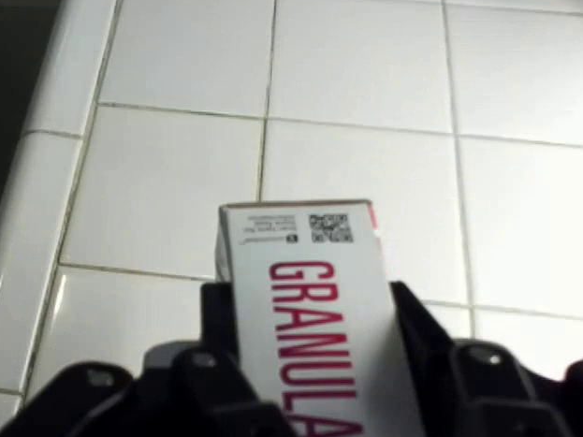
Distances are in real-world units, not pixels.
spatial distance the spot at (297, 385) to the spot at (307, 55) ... 31.0 cm
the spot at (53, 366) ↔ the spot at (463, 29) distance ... 31.2 cm
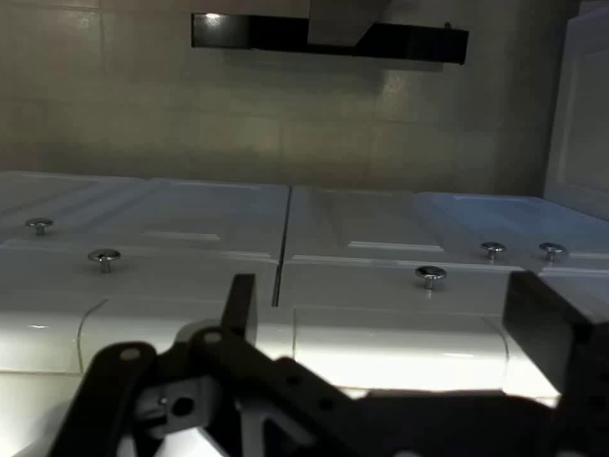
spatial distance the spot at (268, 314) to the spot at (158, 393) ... 25.8 cm
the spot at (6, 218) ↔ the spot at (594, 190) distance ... 101.0 cm
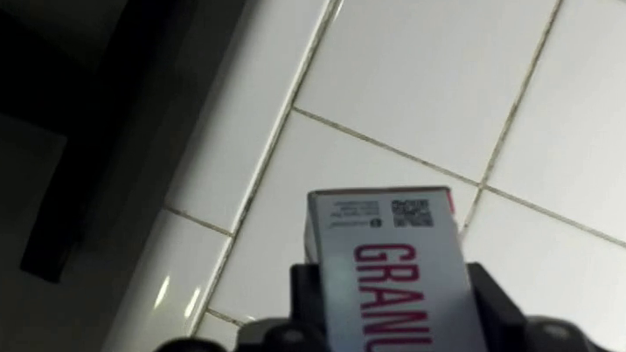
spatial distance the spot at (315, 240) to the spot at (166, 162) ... 107.1 cm
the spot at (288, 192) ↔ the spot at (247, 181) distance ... 2.1 cm
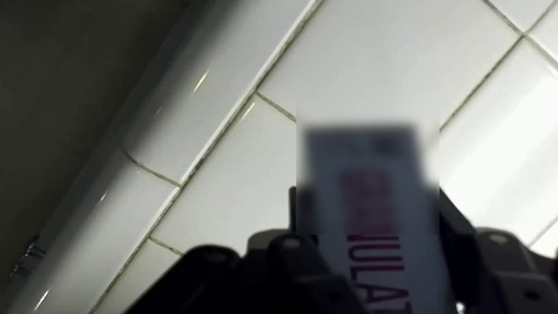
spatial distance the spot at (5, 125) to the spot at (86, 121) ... 18.2 cm
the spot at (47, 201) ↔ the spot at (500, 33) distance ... 122.3 cm
